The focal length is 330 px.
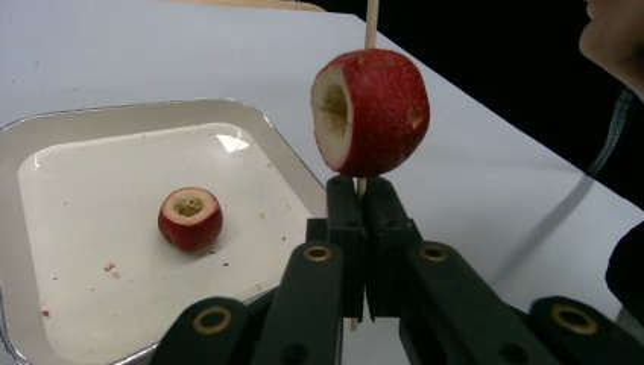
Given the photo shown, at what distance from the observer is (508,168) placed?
0.33 metres

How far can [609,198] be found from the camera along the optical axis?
1.122ft

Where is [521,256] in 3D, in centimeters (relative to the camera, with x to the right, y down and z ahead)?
(14.5, 5.4, 23.9)

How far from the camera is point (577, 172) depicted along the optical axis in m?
0.36

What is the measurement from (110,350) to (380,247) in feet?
0.40

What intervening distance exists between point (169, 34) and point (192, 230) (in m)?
0.26

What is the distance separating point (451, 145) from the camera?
331 mm

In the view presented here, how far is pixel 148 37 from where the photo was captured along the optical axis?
0.31 m

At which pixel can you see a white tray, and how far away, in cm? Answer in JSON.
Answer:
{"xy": [251, 114], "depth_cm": 24.4}

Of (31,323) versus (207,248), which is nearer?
(31,323)

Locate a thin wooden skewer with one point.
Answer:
[371, 23]

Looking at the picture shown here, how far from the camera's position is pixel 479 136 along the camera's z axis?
14.33 inches

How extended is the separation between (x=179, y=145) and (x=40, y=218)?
0.09 meters

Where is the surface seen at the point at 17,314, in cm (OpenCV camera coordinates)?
(-11.1, 4.8, 11.9)

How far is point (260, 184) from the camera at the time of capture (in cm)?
21.3

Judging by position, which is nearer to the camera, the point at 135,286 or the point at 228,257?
the point at 135,286

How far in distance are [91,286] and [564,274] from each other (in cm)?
29.2

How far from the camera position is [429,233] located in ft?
0.75

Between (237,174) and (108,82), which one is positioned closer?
(237,174)
